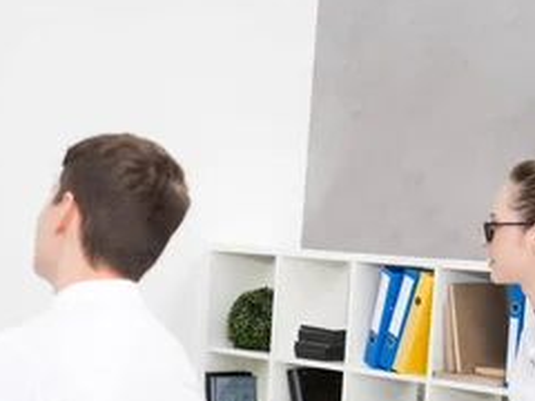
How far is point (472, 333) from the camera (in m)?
5.309
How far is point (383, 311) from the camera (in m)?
5.484
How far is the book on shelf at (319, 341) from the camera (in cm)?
571.9
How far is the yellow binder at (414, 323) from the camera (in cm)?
539.1
